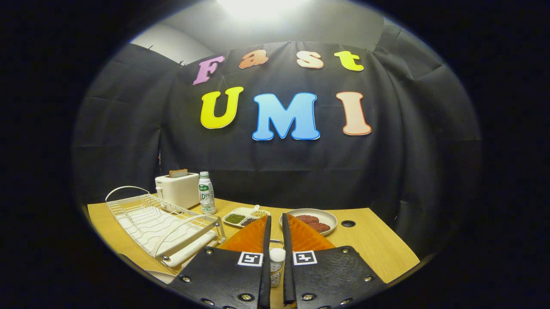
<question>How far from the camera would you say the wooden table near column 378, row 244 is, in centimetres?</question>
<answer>roughly 24.6 cm</answer>
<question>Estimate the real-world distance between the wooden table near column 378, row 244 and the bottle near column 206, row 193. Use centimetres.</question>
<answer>roughly 61.5 cm</answer>
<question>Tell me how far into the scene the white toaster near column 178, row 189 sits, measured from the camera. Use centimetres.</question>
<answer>roughly 44.0 cm</answer>
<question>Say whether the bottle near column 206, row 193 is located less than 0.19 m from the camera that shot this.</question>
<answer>no</answer>
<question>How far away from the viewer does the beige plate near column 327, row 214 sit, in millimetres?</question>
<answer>roughly 478 mm</answer>
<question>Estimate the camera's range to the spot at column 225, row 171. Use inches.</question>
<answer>roughly 29.2 in</answer>
